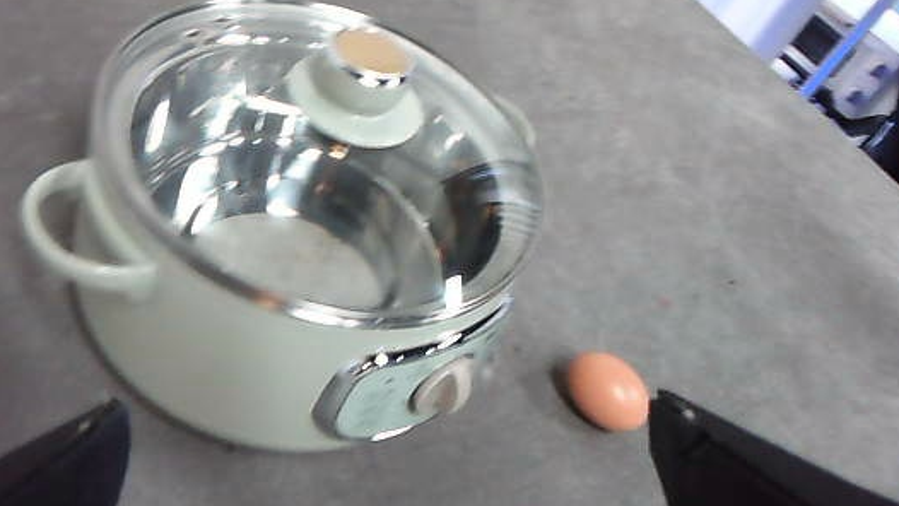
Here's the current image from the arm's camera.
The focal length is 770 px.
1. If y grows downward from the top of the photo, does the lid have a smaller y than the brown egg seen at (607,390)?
yes
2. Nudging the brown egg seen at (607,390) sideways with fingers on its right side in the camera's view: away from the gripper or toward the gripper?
toward the gripper
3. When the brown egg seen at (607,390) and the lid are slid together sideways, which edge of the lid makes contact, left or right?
right
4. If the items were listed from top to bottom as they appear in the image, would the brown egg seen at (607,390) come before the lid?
no
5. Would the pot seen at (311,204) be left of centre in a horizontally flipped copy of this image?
no
